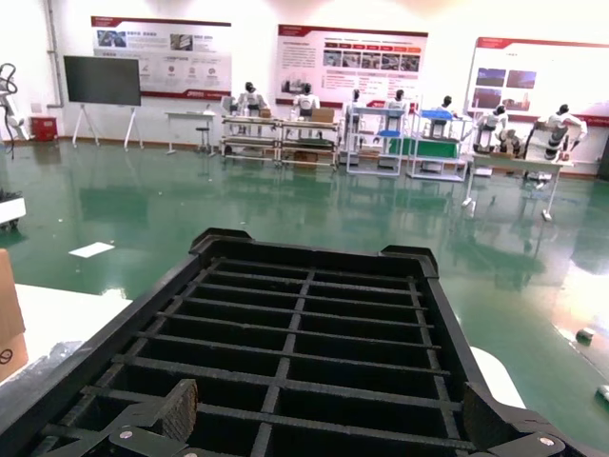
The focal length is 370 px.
Input: I'm trying to figure out how much farther back point (501, 114) is than point (141, 267). Any idea (meters)? Tell me briefly.
Output: Subtracting the depth of point (141, 267) from that of point (501, 114) gives 3.05 m.
Input: Under 5 m from the camera, point (349, 63)? (Y/N)
Output: N
Input: Tell me the distance from the viewpoint to point (161, 49). (in meters) Tell me briefly.
Output: From the viewpoint of this photo, point (161, 49) is 6.49 m away.
Input: From the viewpoint of this shot, is point (179, 201) under 6 m away? (Y/N)
Output: Y
Input: closer one? point (469, 288) / point (387, 31)
Tell me briefly.
Output: Of point (469, 288) and point (387, 31), the one in front from the camera's view is point (469, 288).
Input: what's the real distance point (501, 114) to point (179, 201)
(in meters) Tell me briefly.
Output: Point (501, 114) and point (179, 201) sit about 4.83 m from each other.
Input: Please compute the straight-line distance between point (387, 31) and point (141, 267). (in meters) Tell me briefly.
Output: The 3D distance between point (387, 31) and point (141, 267) comes to 5.50 m.
